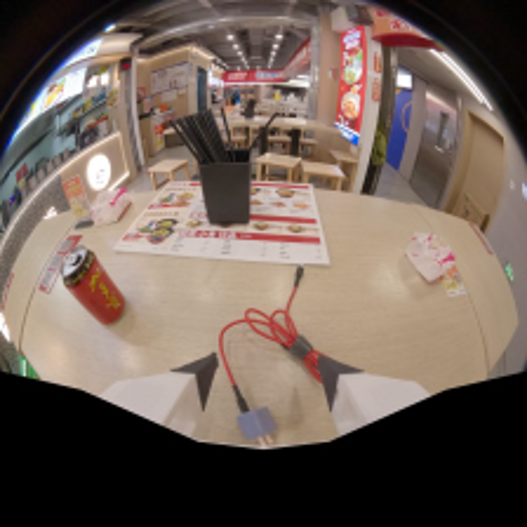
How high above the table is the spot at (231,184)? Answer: 3.4 in
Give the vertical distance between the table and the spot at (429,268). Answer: 0.8 in
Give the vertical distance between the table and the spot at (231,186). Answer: 3.2 in
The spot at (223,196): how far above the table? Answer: 2.4 in
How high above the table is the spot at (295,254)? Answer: 0.0 in
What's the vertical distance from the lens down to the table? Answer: 9.4 in
